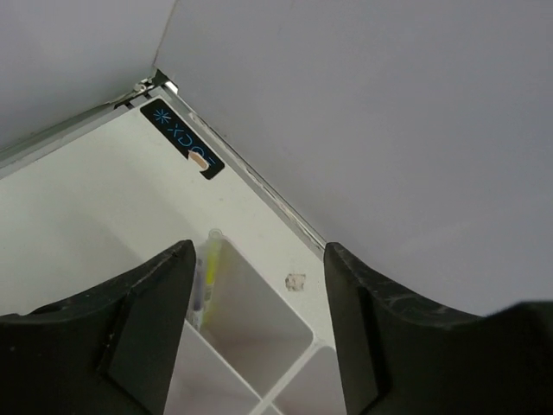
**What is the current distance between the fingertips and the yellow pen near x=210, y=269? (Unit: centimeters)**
It measures 8.1cm.

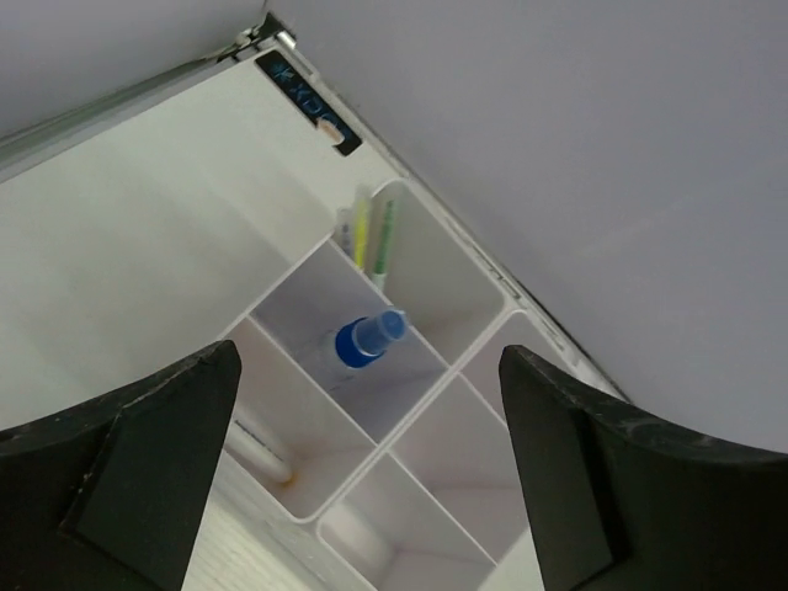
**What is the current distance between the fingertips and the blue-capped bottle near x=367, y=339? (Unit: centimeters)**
It measures 8.0cm.

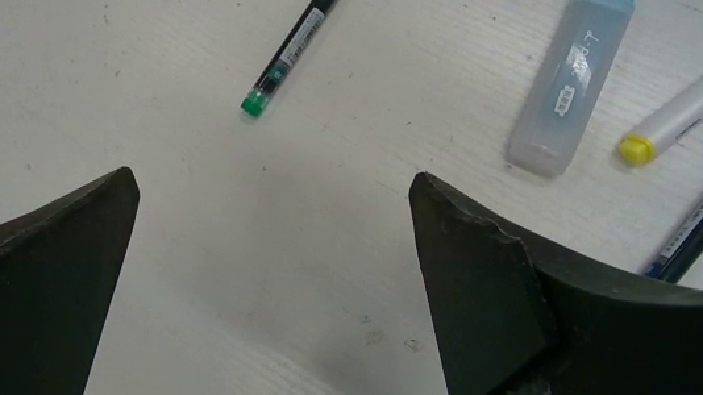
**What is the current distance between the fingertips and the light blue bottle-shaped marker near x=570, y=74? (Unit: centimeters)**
It measures 13.6cm.

